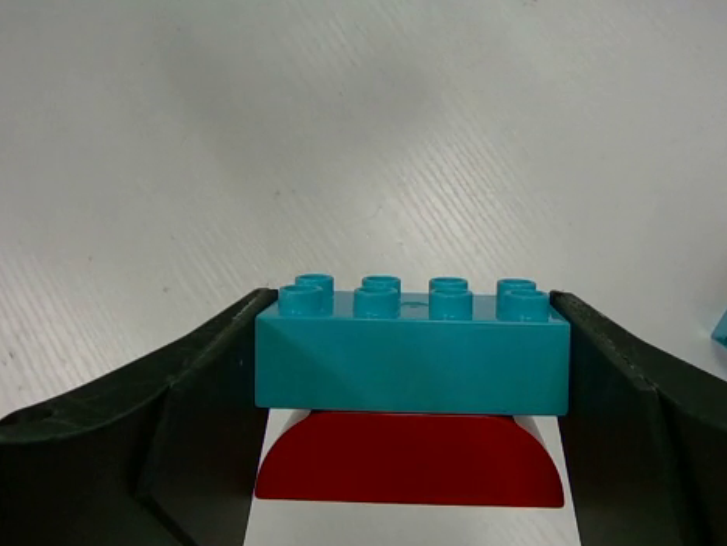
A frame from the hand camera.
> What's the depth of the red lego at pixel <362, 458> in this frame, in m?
0.122 m
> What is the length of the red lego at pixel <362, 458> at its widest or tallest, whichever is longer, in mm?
57 mm
